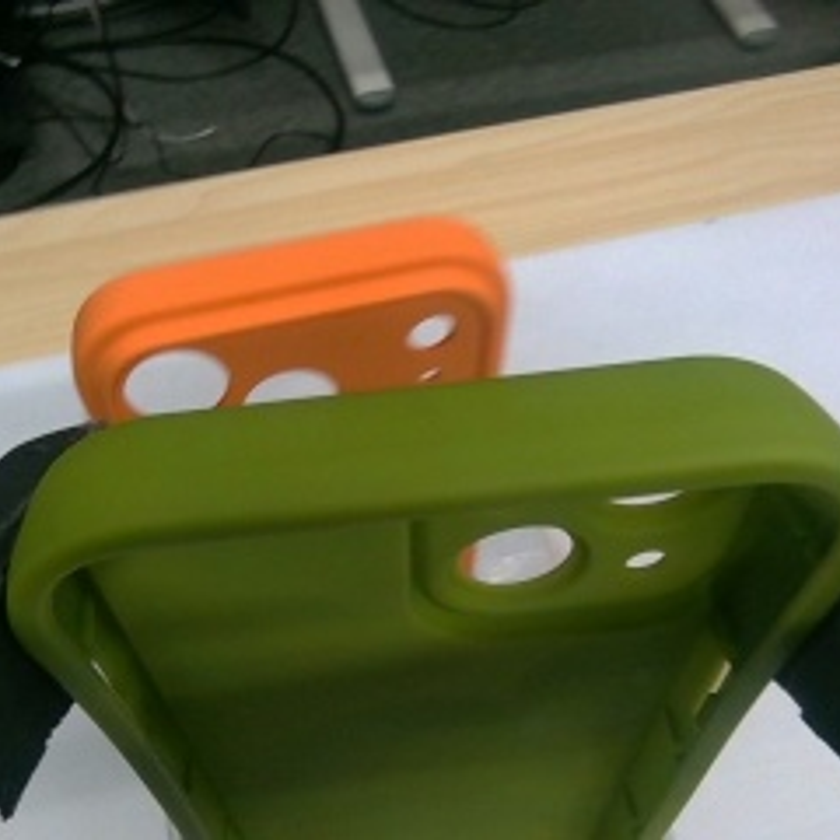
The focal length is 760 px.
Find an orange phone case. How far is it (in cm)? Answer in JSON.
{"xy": [302, 330], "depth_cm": 11.8}
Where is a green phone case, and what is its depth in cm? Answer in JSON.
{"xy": [442, 579], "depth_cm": 7.8}
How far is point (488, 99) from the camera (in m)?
1.312
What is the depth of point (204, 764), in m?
0.095
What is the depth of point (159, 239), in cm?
35.2
